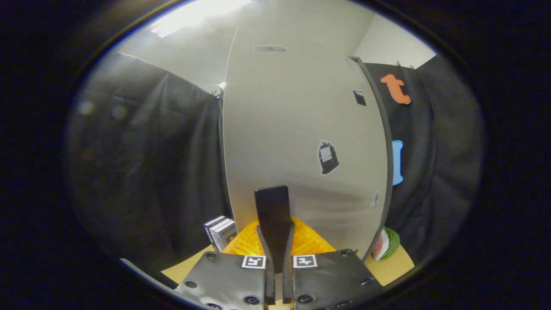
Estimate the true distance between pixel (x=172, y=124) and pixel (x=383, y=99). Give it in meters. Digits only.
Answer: 1.248
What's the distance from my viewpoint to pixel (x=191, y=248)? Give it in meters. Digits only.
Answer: 0.560
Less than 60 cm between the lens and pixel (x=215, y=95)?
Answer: No.
